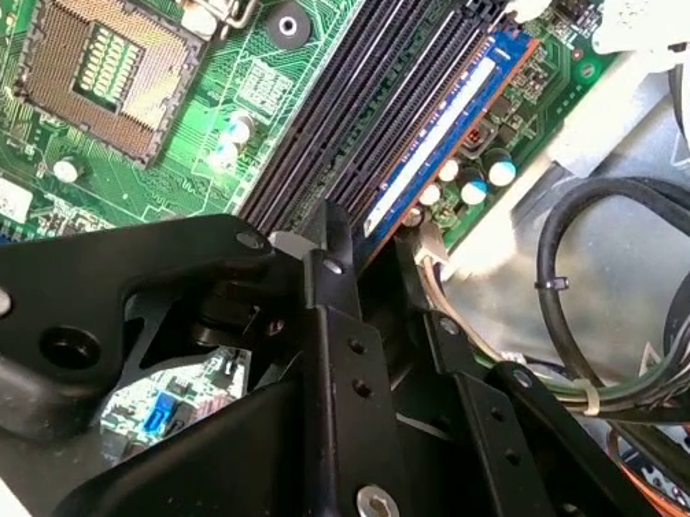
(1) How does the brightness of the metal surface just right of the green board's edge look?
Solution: It is very bright, with glare washing out part of the metal.
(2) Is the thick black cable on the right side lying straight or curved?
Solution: The thick black cable is curved into a loop.
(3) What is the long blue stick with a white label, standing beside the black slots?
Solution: A RAM module
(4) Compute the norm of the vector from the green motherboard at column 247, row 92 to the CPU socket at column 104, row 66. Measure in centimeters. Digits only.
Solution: 4.0
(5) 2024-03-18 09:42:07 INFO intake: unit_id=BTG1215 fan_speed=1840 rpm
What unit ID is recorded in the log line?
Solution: The unit ID recorded is BTG1215.
